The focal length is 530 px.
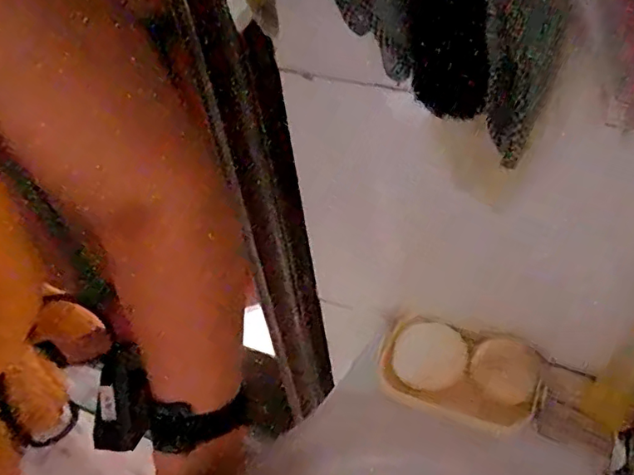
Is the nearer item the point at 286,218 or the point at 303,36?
the point at 303,36

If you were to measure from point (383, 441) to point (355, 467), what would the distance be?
29mm

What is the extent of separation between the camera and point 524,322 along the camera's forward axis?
0.433 meters

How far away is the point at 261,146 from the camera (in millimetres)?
409

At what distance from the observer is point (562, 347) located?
1.374 ft

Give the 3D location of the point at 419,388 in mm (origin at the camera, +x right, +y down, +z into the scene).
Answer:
(86, 127, 438)

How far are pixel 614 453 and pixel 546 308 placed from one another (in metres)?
0.116

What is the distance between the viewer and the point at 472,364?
1.435 ft

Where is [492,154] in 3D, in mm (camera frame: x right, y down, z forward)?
(116, -55, 335)

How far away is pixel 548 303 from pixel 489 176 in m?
0.131

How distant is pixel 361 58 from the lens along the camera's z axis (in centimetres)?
31.6

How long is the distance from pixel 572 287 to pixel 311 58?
0.851ft

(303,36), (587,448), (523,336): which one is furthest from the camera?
(523,336)

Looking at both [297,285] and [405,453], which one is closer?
[405,453]

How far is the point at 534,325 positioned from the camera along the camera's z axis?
0.428 metres

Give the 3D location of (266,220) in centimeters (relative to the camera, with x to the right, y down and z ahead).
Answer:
(-4.2, -1.5, 45.0)

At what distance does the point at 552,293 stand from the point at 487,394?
0.100 meters

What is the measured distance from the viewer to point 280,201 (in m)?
0.443

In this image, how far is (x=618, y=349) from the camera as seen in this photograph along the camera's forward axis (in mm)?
389

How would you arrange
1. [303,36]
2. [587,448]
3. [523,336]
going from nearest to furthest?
[303,36]
[587,448]
[523,336]

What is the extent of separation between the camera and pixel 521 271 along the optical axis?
408 mm

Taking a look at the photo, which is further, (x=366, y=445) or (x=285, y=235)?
(x=285, y=235)

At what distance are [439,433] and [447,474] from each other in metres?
0.031
